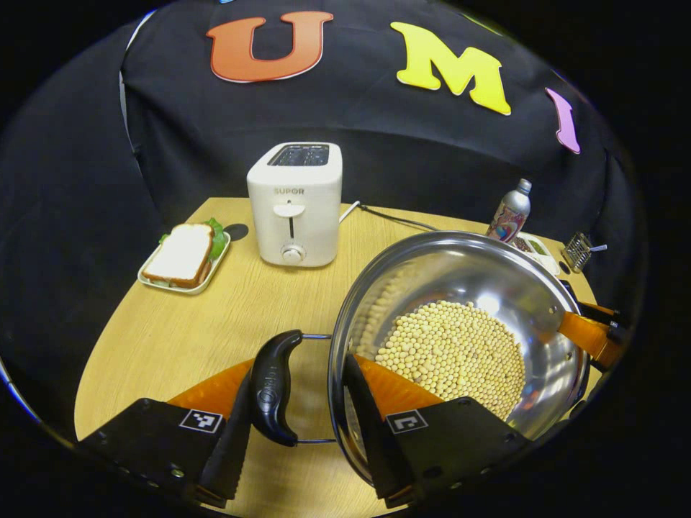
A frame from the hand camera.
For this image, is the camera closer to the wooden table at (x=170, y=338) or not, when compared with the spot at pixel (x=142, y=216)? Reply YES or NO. YES
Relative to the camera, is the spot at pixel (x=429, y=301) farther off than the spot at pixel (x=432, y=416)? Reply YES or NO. YES
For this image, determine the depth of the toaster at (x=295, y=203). About 10.4 inches
